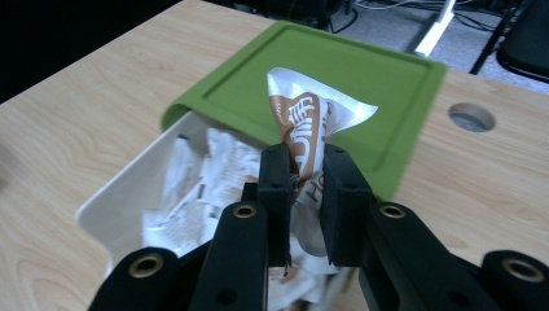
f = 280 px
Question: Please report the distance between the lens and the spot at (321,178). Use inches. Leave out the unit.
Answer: 4

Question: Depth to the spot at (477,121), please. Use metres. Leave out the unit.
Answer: 0.34

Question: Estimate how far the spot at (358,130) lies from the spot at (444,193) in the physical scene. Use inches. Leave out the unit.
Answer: 7

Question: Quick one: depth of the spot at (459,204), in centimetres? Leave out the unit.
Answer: 26

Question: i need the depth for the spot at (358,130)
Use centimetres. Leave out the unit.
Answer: 16

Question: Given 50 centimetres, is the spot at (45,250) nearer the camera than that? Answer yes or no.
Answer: yes

